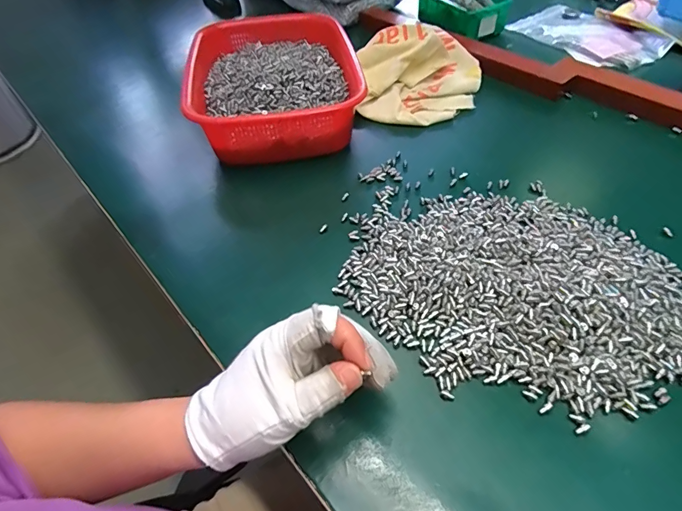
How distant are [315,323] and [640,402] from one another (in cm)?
23.6

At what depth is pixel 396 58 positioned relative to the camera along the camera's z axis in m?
0.54

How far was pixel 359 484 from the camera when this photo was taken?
25.7 cm

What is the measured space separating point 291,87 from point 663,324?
0.44 metres

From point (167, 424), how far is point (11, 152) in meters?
1.81

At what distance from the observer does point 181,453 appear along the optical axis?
0.25 m

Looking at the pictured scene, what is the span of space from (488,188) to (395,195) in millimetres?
101

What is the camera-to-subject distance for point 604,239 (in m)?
0.37

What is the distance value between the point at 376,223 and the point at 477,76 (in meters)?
0.33

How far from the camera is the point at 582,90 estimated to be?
1.791ft

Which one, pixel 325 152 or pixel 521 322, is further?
pixel 325 152

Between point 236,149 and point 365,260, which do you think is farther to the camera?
point 236,149

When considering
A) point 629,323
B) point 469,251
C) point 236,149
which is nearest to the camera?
point 629,323

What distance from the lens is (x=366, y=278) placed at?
14.07 inches

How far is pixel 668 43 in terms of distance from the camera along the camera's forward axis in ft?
2.01

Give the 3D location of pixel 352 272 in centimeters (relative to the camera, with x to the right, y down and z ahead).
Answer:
(1.0, 1.5, 36.3)

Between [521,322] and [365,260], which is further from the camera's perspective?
[365,260]

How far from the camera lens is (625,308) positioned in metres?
0.31

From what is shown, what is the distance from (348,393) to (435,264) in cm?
16.1

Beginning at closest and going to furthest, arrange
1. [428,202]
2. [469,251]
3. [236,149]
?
[469,251] < [428,202] < [236,149]

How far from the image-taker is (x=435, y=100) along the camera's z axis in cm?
54.7

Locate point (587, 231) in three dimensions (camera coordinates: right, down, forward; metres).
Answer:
(0.237, -0.023, 0.380)

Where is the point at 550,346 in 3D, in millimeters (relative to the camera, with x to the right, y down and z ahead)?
(160, 69, 304)
